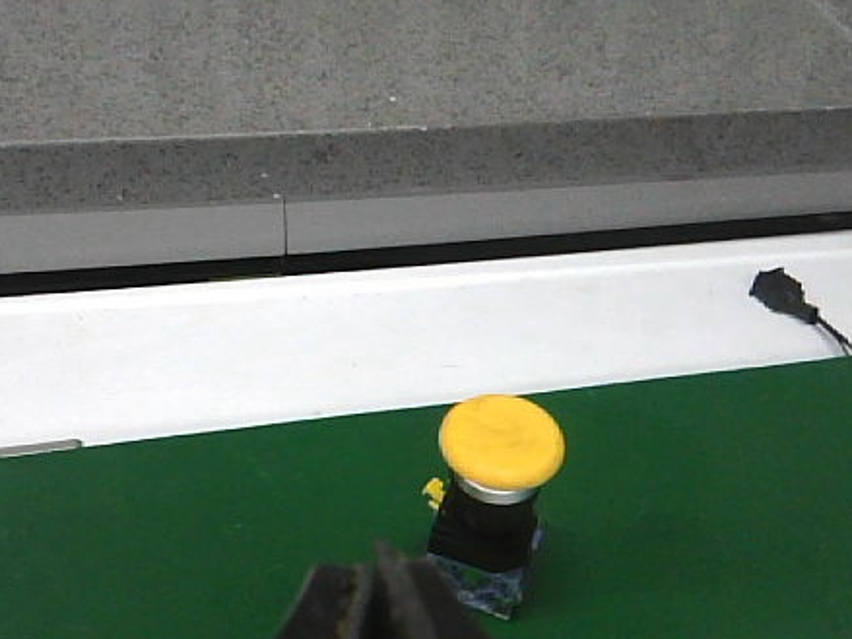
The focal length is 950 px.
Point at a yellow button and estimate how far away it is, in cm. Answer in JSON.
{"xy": [501, 439], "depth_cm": 28.2}
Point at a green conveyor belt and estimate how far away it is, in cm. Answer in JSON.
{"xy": [767, 531], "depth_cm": 36.1}
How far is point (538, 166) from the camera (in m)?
0.543
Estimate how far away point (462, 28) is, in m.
0.599
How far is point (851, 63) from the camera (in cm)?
59.0
